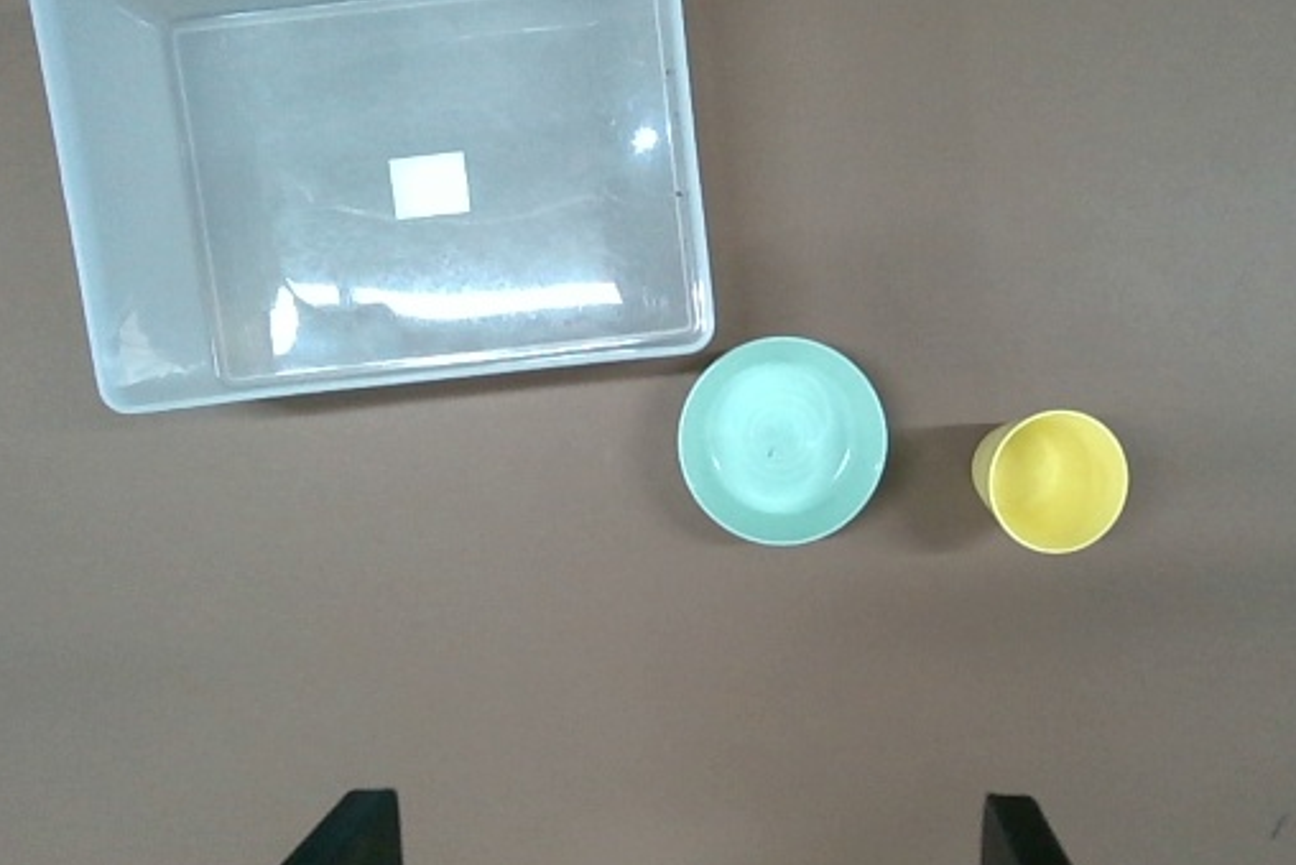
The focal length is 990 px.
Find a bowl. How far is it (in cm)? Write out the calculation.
Pixel: (784, 440)
Edge pixels: (677, 441), (889, 441)
Span in pixels = 889 - 677 = 212 px
True span: about 12.3 cm
Depth = focal length * true span / span in pixels = 990 * 12.3 / 212 = 57.4 cm
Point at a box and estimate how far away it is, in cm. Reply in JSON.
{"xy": [108, 340], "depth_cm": 51.2}
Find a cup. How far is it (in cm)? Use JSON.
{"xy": [1057, 483], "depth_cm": 60.0}
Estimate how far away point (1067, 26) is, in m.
0.586
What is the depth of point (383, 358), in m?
0.603
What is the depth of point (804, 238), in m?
0.598
